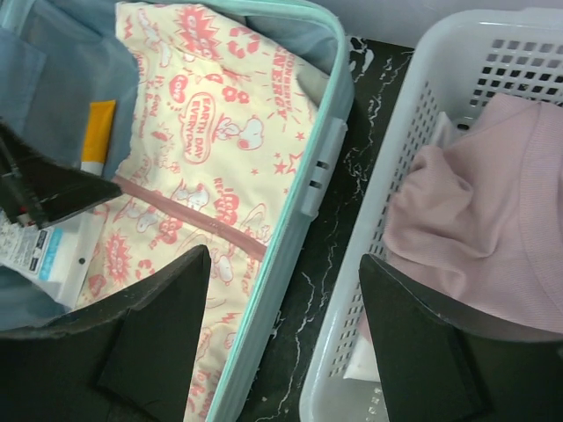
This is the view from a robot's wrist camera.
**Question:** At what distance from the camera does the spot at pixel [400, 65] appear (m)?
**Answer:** Roughly 0.365 m.

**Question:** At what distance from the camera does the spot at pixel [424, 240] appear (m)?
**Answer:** Roughly 0.266 m.

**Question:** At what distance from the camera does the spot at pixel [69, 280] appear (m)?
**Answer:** Roughly 0.399 m.

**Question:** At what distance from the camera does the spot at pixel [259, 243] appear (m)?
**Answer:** Roughly 0.334 m.

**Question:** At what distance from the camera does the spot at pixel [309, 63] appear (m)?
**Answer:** Roughly 0.307 m.

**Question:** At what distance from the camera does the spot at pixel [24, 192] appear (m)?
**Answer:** Roughly 0.297 m.

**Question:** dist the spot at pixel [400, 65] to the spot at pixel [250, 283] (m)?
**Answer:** They're about 0.278 m apart.

